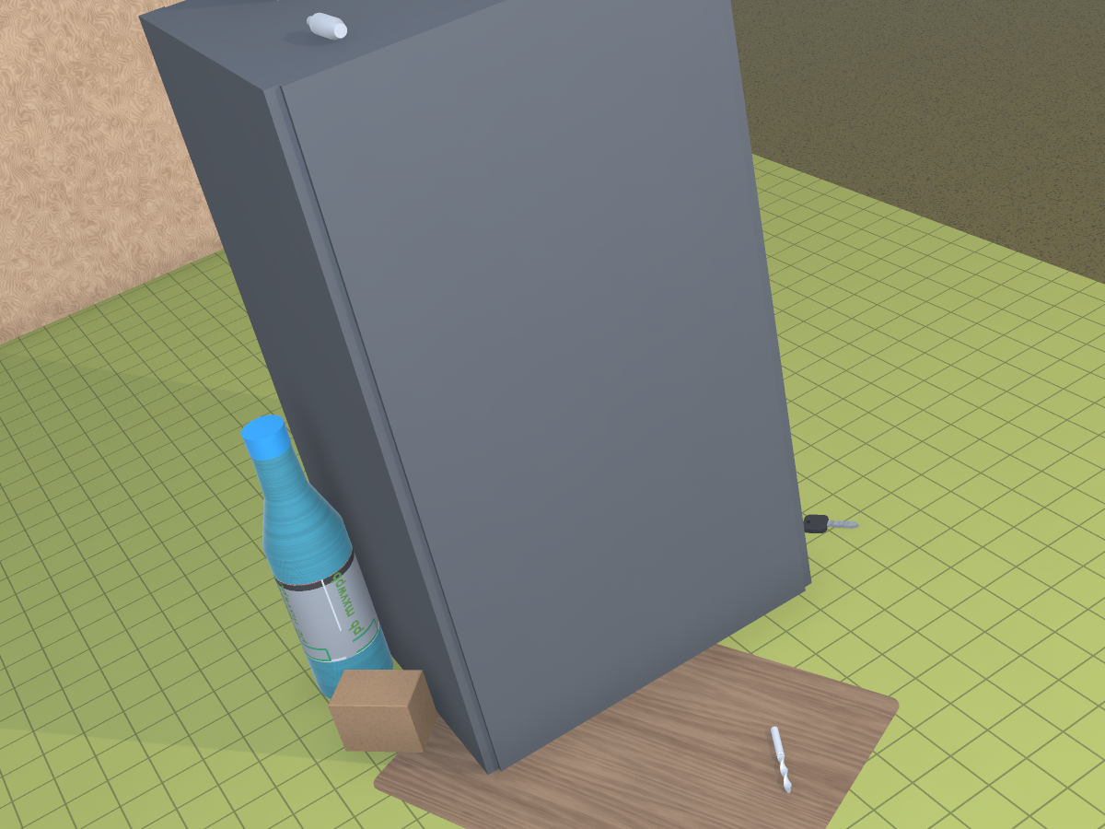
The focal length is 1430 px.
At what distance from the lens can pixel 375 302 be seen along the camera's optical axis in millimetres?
796

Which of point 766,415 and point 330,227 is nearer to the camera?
point 330,227

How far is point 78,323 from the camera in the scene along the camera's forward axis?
1741 millimetres

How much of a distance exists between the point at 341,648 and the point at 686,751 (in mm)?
265

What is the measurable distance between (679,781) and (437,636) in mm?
187

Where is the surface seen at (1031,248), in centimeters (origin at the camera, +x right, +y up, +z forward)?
(87.8, 30.5, 262.8)

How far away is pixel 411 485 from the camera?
2.809 feet

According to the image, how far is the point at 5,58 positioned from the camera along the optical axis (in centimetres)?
161.9

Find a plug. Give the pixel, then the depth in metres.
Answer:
[327, 26], 0.761 metres

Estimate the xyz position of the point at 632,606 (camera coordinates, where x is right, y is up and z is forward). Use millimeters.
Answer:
(55, -132, 990)

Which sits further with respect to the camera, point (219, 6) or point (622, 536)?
point (622, 536)

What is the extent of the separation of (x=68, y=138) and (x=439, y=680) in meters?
0.994

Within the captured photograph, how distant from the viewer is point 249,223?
88.1 cm

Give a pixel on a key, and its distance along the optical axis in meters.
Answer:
[823, 523], 1.132 meters

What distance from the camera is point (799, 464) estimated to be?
120.9cm

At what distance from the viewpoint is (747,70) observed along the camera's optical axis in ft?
11.990

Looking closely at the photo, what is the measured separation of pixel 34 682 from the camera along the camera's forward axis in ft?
3.858

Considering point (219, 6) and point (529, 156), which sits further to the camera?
point (219, 6)

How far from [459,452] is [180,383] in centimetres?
77.8
